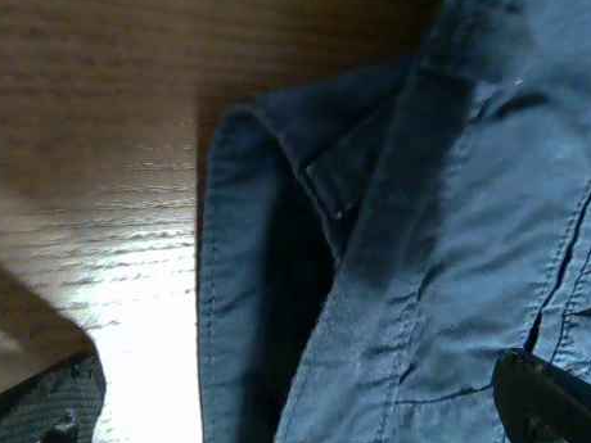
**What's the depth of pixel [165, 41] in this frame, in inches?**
~3.2 inches.

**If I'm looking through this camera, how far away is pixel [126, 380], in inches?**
~4.1 inches.

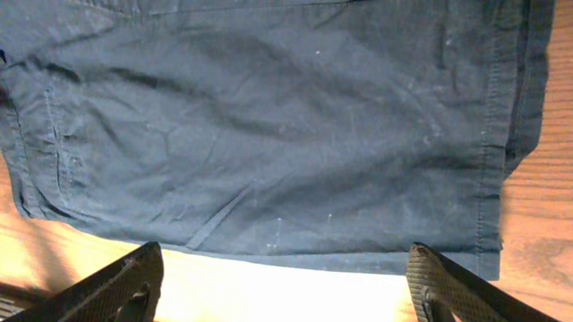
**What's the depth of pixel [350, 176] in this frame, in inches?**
~9.5 inches.

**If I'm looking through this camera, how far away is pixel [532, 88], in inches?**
~7.2 inches.

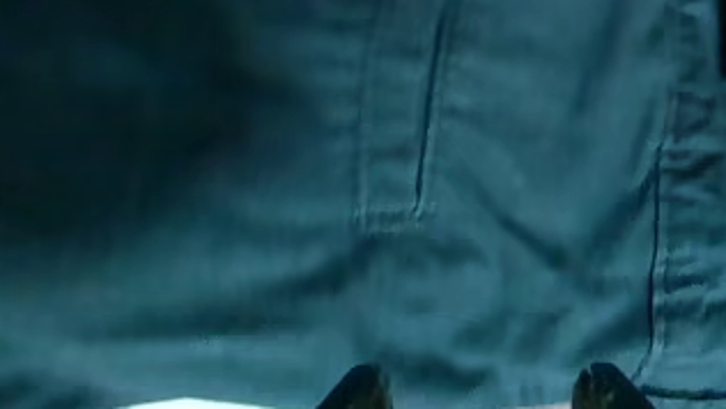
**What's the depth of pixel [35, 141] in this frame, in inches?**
~6.5 inches.

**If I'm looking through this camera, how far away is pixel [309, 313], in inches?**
~7.8 inches.

